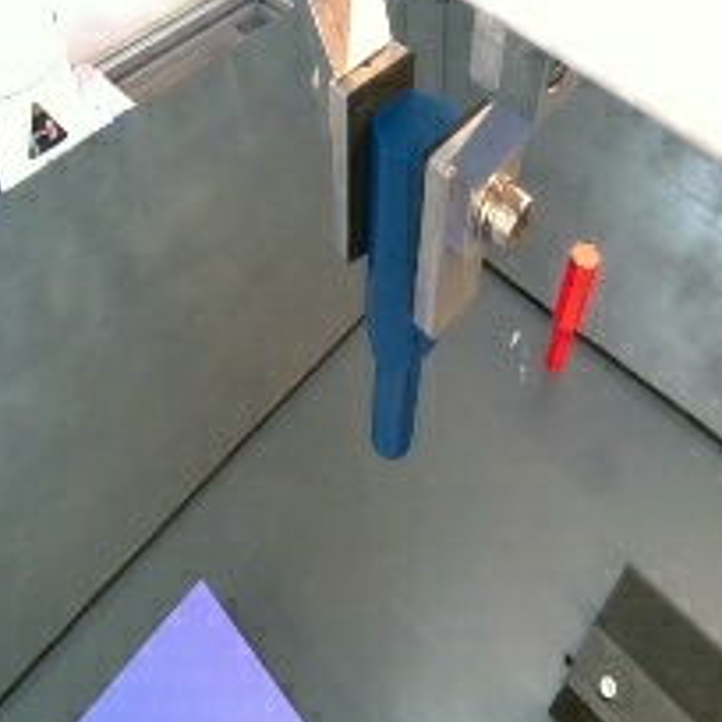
What depth would a depth sensor at the camera report for the surface at x=288, y=720? Round it.
Answer:
31 centimetres
What depth would a depth sensor at the camera report for the surface at x=362, y=175? Round it.
Answer:
14 centimetres
What depth would a depth sensor at the camera report for the surface at x=281, y=65? Round it.
Answer:
48 centimetres
What depth would a depth sensor at the camera report for the surface at x=536, y=90? Round it.
Answer:
9 centimetres
What depth would a depth sensor at the camera report for the surface at x=366, y=47? Round it.
Answer:
13 centimetres
What depth would a depth sensor at the camera report for the surface at x=366, y=483? Round it.
Answer:
45 centimetres
